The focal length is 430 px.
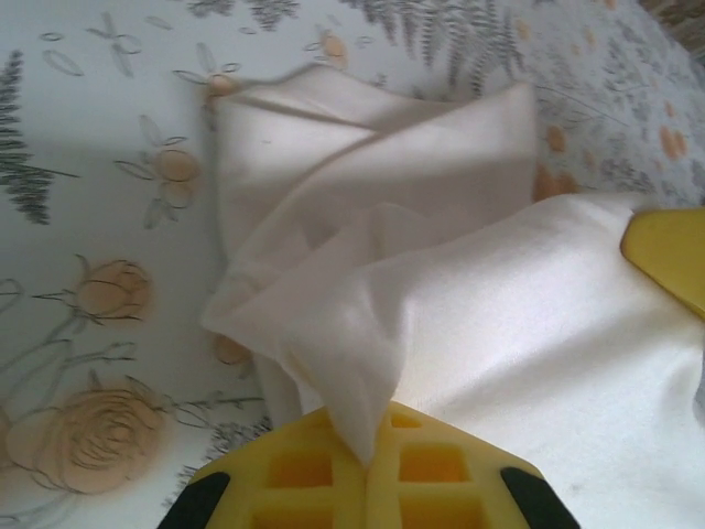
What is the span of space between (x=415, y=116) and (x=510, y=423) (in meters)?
0.14

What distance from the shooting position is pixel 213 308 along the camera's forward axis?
0.13 m

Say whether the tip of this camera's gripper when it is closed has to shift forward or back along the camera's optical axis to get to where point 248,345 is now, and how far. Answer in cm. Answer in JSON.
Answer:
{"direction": "forward", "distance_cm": 3.8}

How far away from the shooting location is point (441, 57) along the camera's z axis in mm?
235

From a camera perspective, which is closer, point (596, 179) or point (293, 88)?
point (293, 88)

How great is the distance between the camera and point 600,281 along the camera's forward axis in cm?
12.6

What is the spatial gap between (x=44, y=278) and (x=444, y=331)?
0.10 metres

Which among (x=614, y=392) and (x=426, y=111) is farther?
(x=426, y=111)

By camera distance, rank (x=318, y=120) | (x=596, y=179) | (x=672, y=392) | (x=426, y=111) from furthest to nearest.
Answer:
(x=596, y=179) > (x=426, y=111) > (x=318, y=120) > (x=672, y=392)

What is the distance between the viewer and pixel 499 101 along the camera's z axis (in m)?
0.19

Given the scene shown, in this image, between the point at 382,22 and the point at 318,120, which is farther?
the point at 382,22

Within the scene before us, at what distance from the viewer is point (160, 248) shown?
5.15 inches

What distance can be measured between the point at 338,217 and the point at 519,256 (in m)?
0.07

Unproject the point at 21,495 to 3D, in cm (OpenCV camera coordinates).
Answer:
(-8.0, 5.5, 10.2)

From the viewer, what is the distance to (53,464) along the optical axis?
106 millimetres

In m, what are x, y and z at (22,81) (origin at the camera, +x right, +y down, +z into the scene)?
(-0.093, -0.051, 0.118)

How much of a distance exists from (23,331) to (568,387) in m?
0.14

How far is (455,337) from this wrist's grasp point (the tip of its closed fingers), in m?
0.03

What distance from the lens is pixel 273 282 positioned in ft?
0.44

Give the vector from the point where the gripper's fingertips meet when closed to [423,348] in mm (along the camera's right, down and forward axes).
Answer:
(14, -15, 4)

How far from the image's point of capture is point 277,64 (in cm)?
17.0

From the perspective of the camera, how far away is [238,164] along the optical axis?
5.54 inches

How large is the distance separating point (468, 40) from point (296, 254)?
193mm

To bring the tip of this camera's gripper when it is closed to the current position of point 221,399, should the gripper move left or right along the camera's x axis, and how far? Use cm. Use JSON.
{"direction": "left", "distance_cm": 4.4}

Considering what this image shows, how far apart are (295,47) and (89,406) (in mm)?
150

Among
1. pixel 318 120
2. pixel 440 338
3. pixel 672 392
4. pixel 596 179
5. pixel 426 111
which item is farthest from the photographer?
pixel 596 179

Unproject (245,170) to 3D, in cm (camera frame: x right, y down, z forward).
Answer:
(-3.7, -3.1, 14.1)
